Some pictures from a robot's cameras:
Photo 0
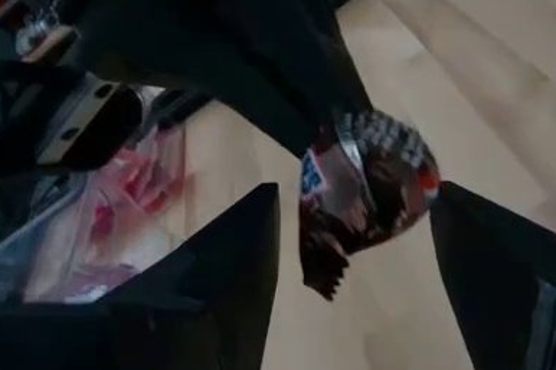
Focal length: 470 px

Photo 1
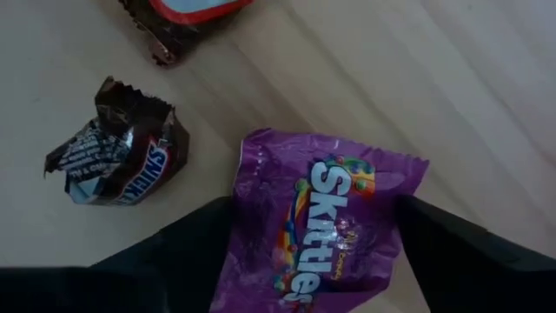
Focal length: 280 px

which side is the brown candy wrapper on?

Left.

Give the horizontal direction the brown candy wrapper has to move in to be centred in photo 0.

Left.

